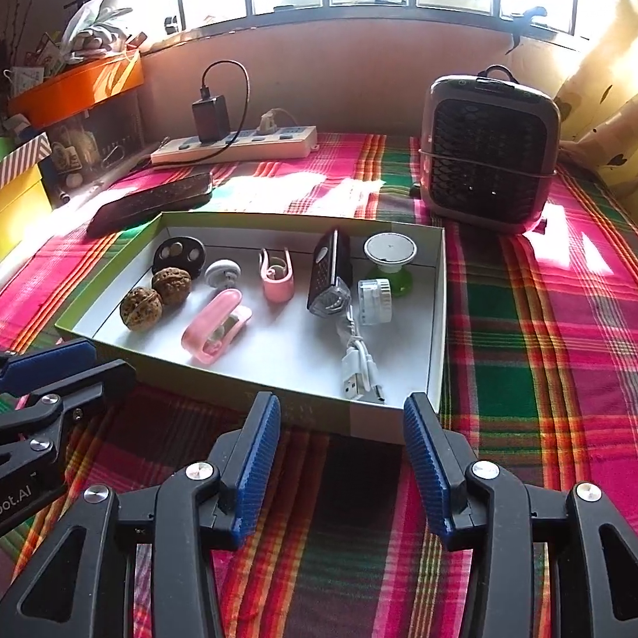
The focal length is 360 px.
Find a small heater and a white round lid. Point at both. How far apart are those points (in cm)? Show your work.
Small heater: at (491, 134), depth ≈ 24.0 cm
White round lid: at (387, 247), depth ≈ 22.8 cm
Offset in the image plane ≈ 13.2 cm
Depth offset = 24.0 − 22.8 = 1.2 cm
Distance = √(offset in the image plane² + depth offset²) = √(13.2² + 1.2²) = 13.3 cm
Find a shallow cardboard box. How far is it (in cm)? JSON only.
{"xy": [287, 353], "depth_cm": 21.2}
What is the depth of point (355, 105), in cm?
52.9
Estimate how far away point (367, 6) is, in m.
0.415
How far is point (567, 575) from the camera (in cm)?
4.9
